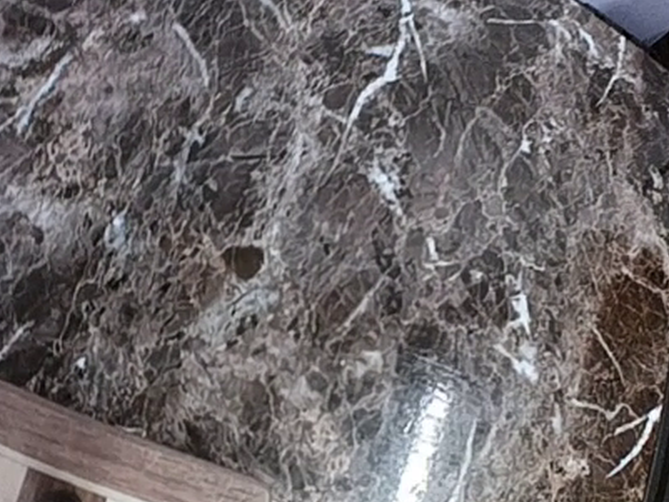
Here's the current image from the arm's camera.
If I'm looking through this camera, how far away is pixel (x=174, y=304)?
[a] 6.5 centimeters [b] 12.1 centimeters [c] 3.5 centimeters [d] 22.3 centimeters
d
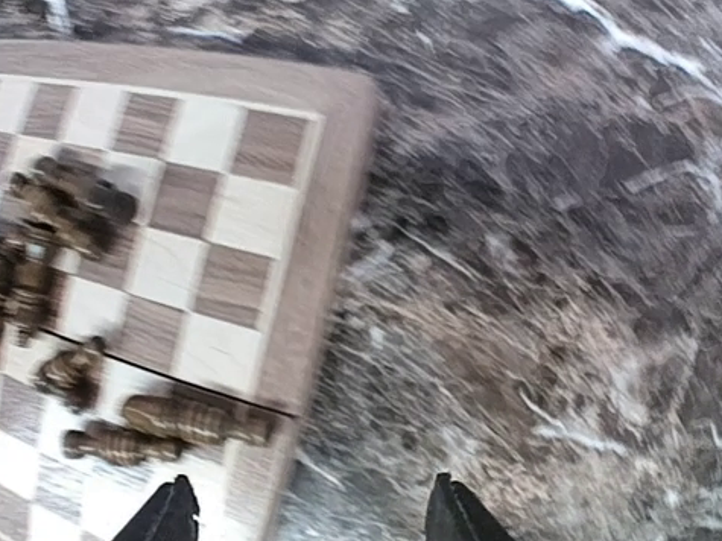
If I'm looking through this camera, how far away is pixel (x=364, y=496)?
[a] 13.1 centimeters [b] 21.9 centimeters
b
